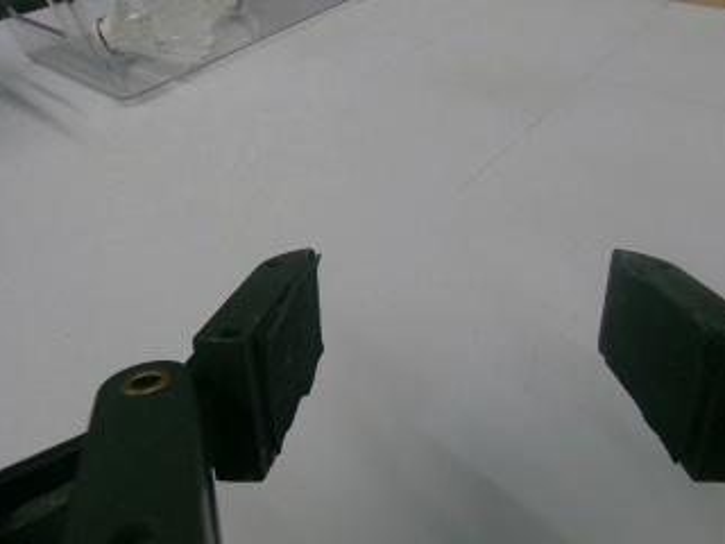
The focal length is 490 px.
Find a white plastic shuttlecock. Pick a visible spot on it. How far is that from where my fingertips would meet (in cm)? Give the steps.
Where the fingertips would meet: pixel (461, 300), depth ≈ 11.2 cm
White plastic shuttlecock: pixel (157, 28), depth ≈ 30.4 cm
Ahead = object depth − fingertip depth = 30.4 − 11.2 = 19.2 cm
Right of the fingertips ≈ -17.4 cm
Down from the fingertips ≈ -15.8 cm
Distance = √(ahead² + right² + down²) = √(19.2² + (-17.4)² + (-15.8)²) = 30.3 cm
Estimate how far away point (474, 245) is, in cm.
20.0
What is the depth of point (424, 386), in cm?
15.7
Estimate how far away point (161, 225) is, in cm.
22.3
